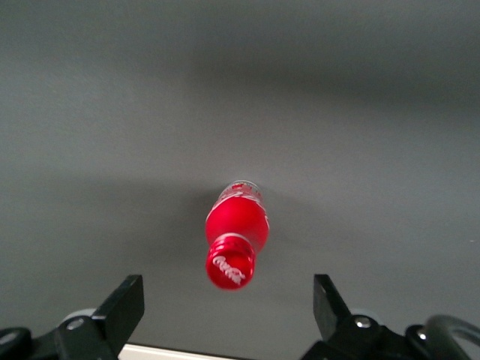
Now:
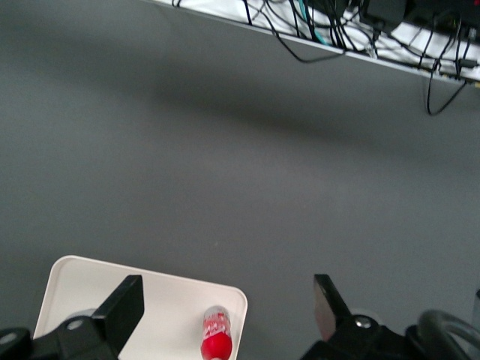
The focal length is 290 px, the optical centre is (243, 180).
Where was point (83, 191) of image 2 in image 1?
[115, 255]
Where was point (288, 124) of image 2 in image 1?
[447, 112]
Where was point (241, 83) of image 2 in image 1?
[359, 45]
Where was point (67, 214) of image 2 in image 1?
[98, 291]
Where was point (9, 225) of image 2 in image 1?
[18, 311]
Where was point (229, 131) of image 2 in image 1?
[343, 137]
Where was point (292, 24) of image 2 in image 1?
out of view
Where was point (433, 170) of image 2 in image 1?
out of view
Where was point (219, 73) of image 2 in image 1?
[318, 30]
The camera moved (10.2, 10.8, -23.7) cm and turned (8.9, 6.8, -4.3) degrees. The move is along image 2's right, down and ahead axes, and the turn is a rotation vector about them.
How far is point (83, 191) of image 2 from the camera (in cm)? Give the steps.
In image 1: (115, 255)
Lens distortion: small
With the camera's turn undone = (115, 255) rotated by (-8.9, -6.8, 4.3) degrees = (55, 300)
Parallax in y = 300 - 191 = 109 px
Pixels from centre = 300 - 180 = 120 px
Depth = (focal length * move down - pixels from centre * move ahead) / parallax = (290 * 10.8 - 120 * (-23.7)) / 109 = (3132 - (-2844)) / 109 = 5976 / 109 = 54.8 cm
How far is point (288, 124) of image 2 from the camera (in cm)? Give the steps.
In image 1: (447, 112)
Lens distortion: small
With the camera's turn undone = (447, 112) rotated by (-8.9, -6.8, 4.3) degrees = (399, 174)
Parallax in x = 399 - 288 = 111 px
Pixels from centre = 399 - 243 = 156 px
Depth = (focal length * move right - pixels from centre * move ahead) / parallax = (290 * 10.2 - 156 * (-23.7)) / 111 = (2958 - (-3697.2)) / 111 = 6655.2 / 111 = 60.0 cm
